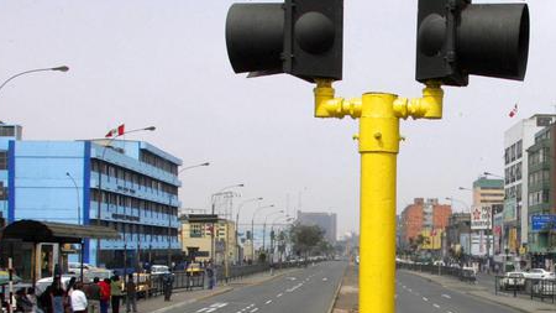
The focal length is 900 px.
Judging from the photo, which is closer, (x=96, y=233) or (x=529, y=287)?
(x=96, y=233)

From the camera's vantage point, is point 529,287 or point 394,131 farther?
point 529,287

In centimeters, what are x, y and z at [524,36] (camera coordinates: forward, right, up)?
(382, 106, 52)

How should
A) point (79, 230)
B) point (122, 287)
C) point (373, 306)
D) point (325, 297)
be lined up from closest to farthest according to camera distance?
1. point (373, 306)
2. point (79, 230)
3. point (122, 287)
4. point (325, 297)

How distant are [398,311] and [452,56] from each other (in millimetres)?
41989

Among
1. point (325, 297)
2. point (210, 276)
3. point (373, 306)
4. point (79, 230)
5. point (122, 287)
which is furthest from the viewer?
point (210, 276)

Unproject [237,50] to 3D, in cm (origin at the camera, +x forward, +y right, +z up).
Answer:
(406, -18, 48)

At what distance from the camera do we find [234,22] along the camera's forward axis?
4.06 metres

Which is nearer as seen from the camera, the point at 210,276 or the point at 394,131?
the point at 394,131

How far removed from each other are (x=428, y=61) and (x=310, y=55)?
20.1 inches

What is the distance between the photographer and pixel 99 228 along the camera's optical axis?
121 feet

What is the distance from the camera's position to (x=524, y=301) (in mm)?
52915

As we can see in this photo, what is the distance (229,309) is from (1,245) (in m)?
17.2

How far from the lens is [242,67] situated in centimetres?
411

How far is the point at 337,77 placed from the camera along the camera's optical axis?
3920 mm

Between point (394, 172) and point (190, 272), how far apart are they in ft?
236

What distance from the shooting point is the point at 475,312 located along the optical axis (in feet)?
140

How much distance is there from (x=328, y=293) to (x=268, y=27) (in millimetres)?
56007

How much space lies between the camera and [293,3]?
12.9 feet

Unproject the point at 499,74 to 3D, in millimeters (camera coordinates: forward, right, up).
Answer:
(3805, 951, 351)

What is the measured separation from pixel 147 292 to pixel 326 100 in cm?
5044

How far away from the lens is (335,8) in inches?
155

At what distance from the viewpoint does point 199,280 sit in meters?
73.6
